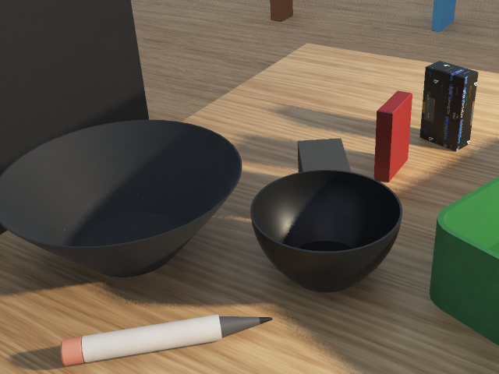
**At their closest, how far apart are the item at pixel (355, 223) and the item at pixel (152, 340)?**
roughly 27 mm

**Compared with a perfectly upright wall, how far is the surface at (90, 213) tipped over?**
roughly 40°

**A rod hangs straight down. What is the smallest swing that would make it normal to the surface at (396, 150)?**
roughly 90°

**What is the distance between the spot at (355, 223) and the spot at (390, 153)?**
roughly 83 mm

